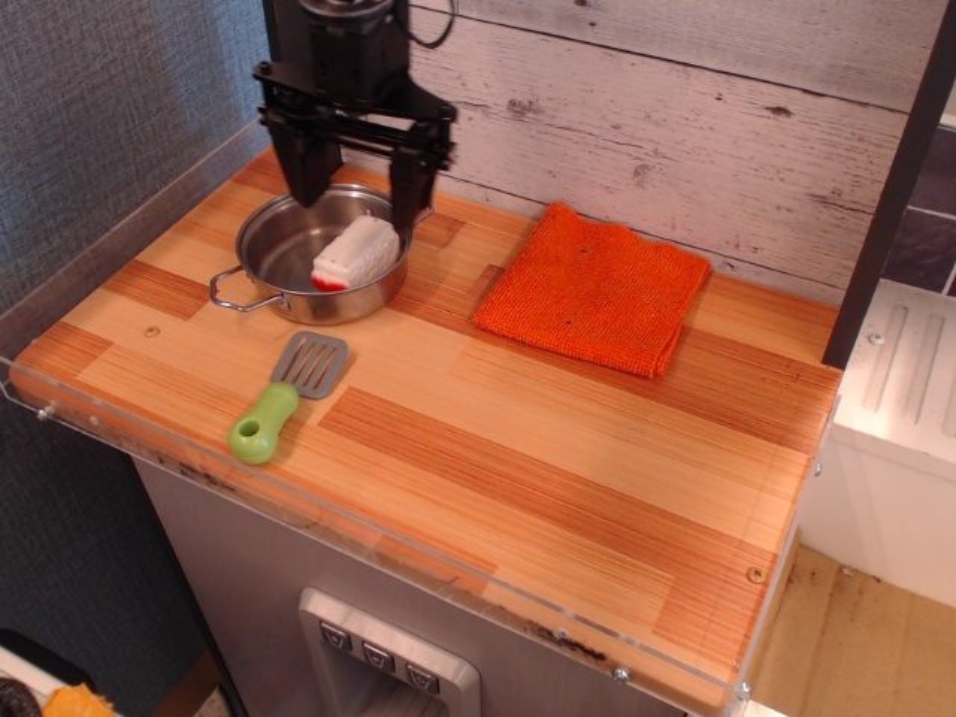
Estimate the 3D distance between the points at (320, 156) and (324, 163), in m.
0.008
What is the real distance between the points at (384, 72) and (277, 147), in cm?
6.8
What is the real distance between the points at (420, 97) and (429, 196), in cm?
5.6
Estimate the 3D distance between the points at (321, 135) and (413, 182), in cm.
5.3
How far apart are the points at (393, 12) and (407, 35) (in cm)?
2.1
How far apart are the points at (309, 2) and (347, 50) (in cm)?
2.4
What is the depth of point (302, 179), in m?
0.452
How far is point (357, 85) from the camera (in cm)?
40.4
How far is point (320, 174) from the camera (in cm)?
46.9
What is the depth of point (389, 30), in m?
0.406
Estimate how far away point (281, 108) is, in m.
0.435
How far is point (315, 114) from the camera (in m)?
0.440
